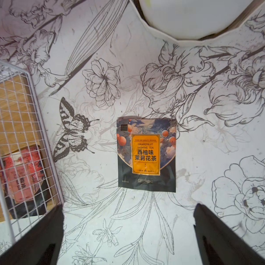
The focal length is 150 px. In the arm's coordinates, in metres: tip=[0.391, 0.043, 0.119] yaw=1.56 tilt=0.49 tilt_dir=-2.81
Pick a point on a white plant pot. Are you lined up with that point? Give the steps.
White plant pot: at (184, 18)
Spot straight below the gripper: (143, 170)
Error right in the picture ~ 0.041 m
Error up in the picture ~ 0.149 m
Picture right, in the arm's axes = (cos(yaw), sin(yaw)) = (cos(1.56), sin(1.56)) = (0.011, 1.000)
Picture up, in the arm's axes = (-sin(yaw), cos(yaw)) = (-1.000, 0.011)
Move = error right * picture right + error up * picture up = 0.041 * (0.011, 1.000) + 0.149 * (-1.000, 0.011) = (-0.149, 0.043) m
Goal = tip + move = (0.391, 0.043) + (-0.149, 0.043) = (0.242, 0.086) m
Distance to move = sqrt((-0.149)**2 + 0.043**2) = 0.155 m
Lined up (within 0.02 m)? 0.155 >= 0.02, so no
